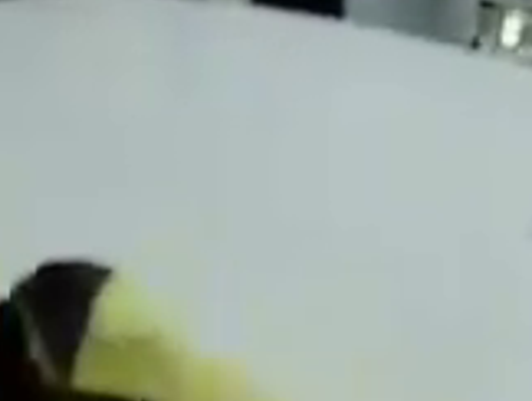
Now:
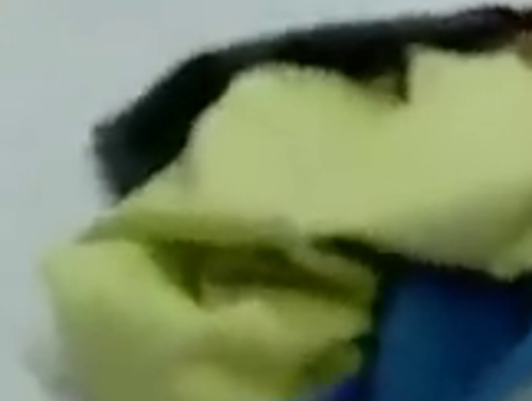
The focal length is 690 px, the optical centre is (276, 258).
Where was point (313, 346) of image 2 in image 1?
out of view
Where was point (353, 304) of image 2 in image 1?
out of view
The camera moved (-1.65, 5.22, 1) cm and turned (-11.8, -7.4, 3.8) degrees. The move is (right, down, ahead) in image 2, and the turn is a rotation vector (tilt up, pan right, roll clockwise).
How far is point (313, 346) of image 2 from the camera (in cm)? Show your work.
Match in image 1: out of view, so can't triangulate
Depth ≈ 19.8 cm
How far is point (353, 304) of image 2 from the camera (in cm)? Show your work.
Match in image 1: out of view, so can't triangulate
Depth ≈ 20.6 cm
